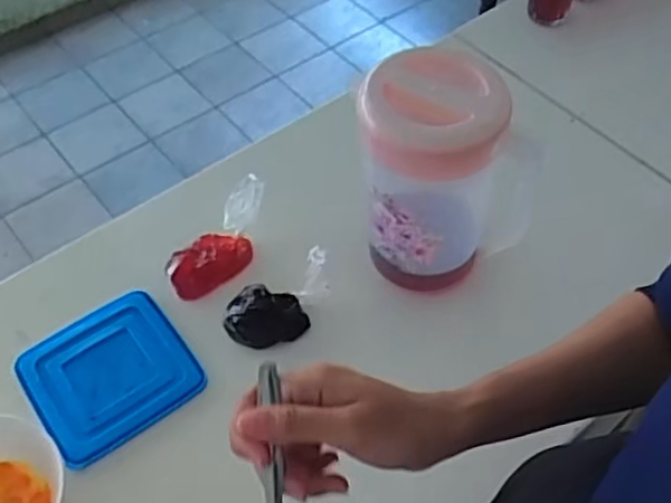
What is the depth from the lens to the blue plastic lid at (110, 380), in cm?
66.2
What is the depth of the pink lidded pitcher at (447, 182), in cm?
66.5
